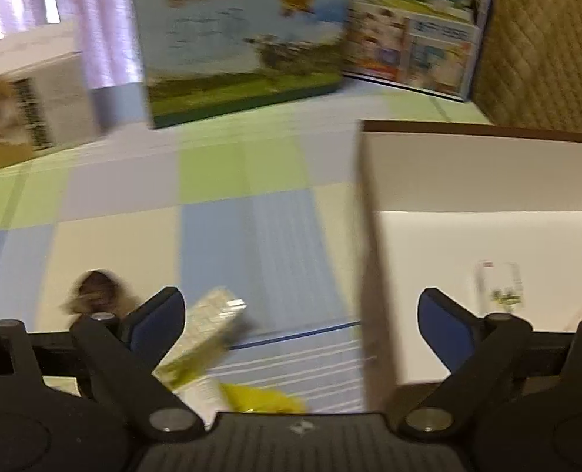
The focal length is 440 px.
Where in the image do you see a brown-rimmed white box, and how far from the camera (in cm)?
(502,173), 42.1 cm

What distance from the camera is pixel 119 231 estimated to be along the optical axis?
1.459 feet

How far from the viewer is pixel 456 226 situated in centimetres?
45.4

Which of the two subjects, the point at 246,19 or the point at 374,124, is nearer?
the point at 374,124

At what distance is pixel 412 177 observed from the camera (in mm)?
429

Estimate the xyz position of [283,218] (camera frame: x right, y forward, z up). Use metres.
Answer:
(-0.008, 0.463, 0.018)

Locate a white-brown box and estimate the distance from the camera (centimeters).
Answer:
(20,97), 44.3 centimeters

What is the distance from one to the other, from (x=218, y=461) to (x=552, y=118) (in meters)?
0.981

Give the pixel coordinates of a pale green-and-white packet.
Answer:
(208, 326)

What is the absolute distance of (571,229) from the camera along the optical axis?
0.447 m

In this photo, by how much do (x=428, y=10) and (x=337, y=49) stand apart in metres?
0.142

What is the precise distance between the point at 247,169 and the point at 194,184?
2.54 inches

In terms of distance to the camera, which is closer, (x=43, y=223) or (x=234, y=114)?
(x=43, y=223)

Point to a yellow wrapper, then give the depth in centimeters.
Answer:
(261, 396), 31.3 centimeters

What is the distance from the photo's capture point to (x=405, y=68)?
60.9 cm

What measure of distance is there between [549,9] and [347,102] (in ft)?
1.484

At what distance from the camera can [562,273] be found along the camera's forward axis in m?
0.409

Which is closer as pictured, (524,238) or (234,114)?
(524,238)

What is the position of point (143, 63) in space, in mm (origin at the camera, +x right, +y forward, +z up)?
(-180, 479, 205)

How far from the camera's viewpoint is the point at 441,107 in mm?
609

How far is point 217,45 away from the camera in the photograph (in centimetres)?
49.7
